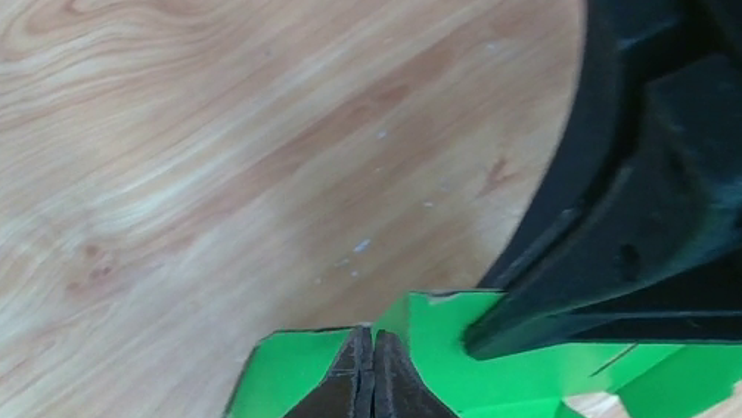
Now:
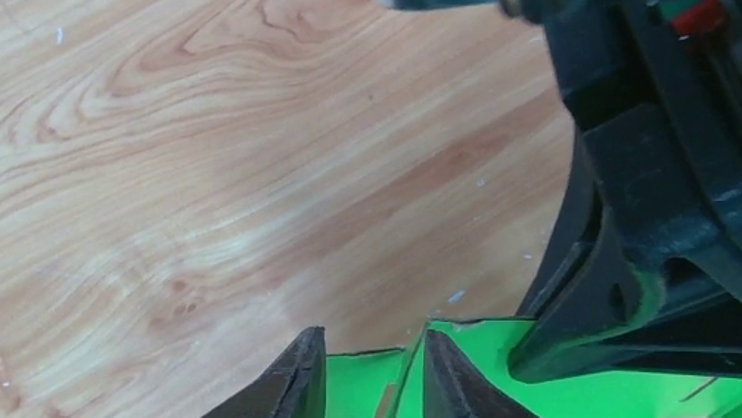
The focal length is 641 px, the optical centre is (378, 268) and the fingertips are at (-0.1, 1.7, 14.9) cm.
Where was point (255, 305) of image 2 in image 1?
[169, 265]
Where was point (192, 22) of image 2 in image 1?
out of view
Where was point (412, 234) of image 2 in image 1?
[317, 187]
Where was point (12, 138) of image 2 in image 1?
out of view
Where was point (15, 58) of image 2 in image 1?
out of view
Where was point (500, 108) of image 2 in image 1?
[399, 58]
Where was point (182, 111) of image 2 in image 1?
[76, 74]
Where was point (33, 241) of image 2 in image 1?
out of view
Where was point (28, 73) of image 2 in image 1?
out of view
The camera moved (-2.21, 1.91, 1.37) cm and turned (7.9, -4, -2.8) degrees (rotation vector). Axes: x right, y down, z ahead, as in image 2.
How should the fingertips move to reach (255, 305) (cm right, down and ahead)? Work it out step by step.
Same point in image 1: (169, 265)
Lens distortion: small
Without the rotation = (169, 265) rotated by (-7.9, 4, 2.8) degrees = (214, 344)
Parallax in x = 214 − 255 = -41 px
Pixels from centre = 214 − 378 = -164 px
Depth = (focal length × move right − pixels from centre × move ahead) ÷ parallax = (641 × (-2.21) − (-164) × 1.37) ÷ (-41) = (-1416.61 − (-224.68)) ÷ (-41) = -1191.93 ÷ (-41) = 29.1 cm
Right of the camera = (x − centre x) × depth ÷ focal length = (255 − 378) × 29.1 ÷ 641 = -5.6 cm
Down from the camera = (y − centre y) × depth ÷ focal length = (305 − 268) × 29.1 ÷ 641 = 1.7 cm
From the fingertips = (right, down, depth) − fingertips = (-5.6, 1.7, 29.1) − (-0.1, 1.7, 14.9) = (-5.5, 0.0, 14.2) cm
Is that point where the fingertips would close? no
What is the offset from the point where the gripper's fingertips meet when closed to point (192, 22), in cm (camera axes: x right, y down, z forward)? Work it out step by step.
Same point in image 1: out of view, so can't triangulate
Depth ≈ 29.6 cm
Right of the camera = (x − centre x) × depth ÷ focal length = (192 − 378) × 29.6 ÷ 641 = -8.6 cm
Down from the camera = (y − centre y) × depth ÷ focal length = (22 − 268) × 29.6 ÷ 641 = -11.4 cm
From the fingertips = (right, down, depth) − fingertips = (-8.6, -11.4, 29.6) − (-0.1, 1.7, 14.9) = (-8.5, -13.1, 14.7) cm
Is that point where the fingertips would close? no
